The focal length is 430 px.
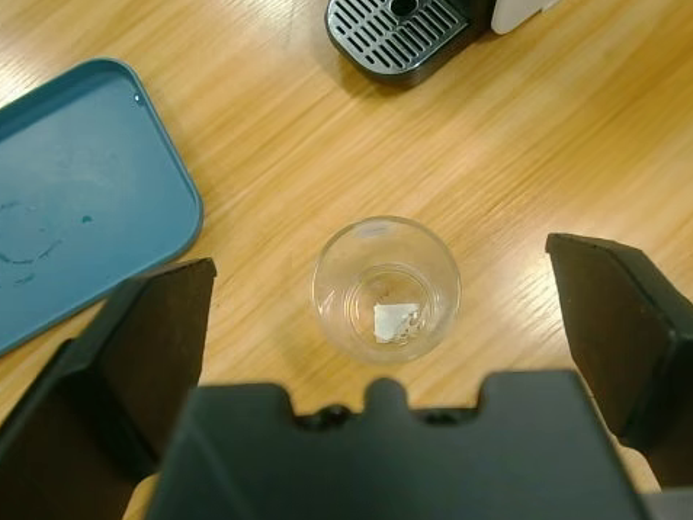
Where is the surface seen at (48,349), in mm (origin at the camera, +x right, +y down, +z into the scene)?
(-199, 60, 302)

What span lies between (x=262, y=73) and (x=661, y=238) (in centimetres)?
30.3

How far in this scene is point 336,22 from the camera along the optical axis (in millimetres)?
308

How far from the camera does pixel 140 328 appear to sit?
8.8 cm

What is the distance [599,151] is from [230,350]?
0.283 metres

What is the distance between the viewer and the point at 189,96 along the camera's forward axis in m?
0.340

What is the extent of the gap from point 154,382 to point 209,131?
27.4 centimetres

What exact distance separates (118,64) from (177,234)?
138 mm

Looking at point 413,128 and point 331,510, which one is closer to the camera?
point 331,510

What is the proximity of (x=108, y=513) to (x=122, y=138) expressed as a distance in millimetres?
313

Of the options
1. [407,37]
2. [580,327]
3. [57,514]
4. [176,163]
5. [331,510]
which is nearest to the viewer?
[331,510]

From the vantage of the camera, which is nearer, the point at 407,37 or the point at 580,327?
the point at 580,327

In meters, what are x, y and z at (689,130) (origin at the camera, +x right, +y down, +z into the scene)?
(0.235, -0.090, 0.282)

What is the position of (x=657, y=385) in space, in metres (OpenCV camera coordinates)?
(0.056, 0.022, 0.071)

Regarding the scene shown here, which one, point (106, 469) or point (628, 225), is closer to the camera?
point (106, 469)

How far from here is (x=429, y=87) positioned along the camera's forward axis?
1.036 ft

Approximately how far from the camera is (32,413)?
0.219 ft

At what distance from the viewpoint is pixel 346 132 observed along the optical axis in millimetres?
316

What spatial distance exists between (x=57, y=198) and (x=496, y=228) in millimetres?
311

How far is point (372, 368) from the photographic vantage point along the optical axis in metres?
0.271

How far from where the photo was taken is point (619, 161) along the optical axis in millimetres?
283

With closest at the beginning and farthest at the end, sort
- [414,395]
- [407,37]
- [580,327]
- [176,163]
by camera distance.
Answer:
[580,327], [414,395], [407,37], [176,163]

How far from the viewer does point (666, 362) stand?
0.226 feet
